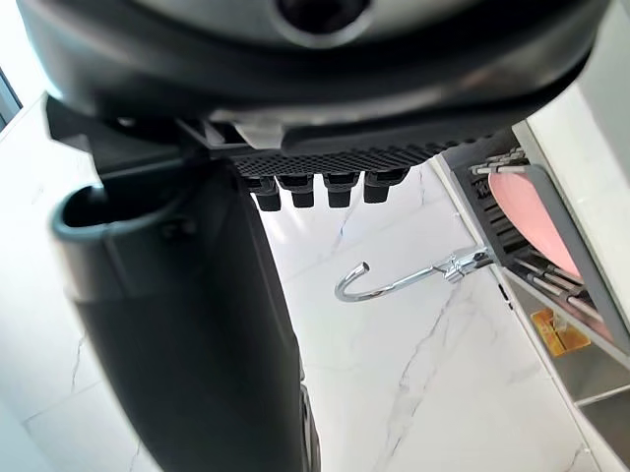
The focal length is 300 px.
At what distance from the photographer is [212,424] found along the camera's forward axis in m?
0.06

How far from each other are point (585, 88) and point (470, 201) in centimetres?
37.9

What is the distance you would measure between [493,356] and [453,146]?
0.87 m

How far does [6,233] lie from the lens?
0.99 metres

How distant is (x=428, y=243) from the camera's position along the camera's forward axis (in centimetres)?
74.0

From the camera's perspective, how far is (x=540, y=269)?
479 millimetres

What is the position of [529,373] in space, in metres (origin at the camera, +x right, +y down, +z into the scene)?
(0.522, 0.331, 0.751)

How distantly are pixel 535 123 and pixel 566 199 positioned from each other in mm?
71

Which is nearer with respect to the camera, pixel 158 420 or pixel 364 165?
pixel 158 420

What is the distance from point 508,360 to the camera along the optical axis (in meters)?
0.76

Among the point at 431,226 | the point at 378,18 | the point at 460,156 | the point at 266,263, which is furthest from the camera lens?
the point at 431,226

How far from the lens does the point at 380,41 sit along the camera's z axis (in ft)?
0.13

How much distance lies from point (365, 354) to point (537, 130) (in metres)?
0.72

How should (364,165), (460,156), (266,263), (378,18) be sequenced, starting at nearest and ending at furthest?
1. (378,18)
2. (266,263)
3. (364,165)
4. (460,156)

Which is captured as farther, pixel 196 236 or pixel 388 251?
pixel 388 251

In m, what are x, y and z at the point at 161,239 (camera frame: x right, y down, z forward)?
(-0.023, 0.000, 0.042)

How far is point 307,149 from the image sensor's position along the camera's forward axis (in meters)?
0.06

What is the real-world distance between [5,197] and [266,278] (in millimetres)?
1378

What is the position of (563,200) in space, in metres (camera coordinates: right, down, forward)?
(0.213, -0.037, 0.262)

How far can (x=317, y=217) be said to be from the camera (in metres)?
0.79

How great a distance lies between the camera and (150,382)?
5.0 cm

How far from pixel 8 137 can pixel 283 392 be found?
1.34 metres
